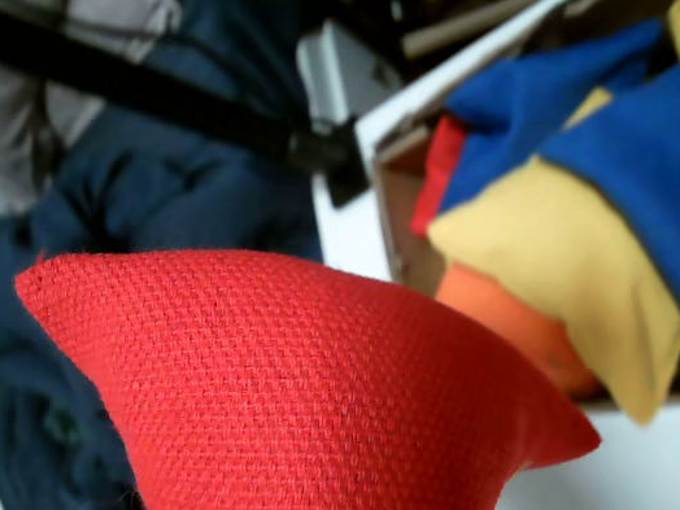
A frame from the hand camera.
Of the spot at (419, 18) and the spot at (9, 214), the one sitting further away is the spot at (419, 18).
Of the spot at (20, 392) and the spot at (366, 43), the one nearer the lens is the spot at (20, 392).
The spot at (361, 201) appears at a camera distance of 33.4 cm.
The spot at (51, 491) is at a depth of 66.5 cm.
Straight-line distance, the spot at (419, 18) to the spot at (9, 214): 64.9 cm.
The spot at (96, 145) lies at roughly 62.4 cm from the camera.
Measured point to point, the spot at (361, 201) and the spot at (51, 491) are 68.6 cm apart.
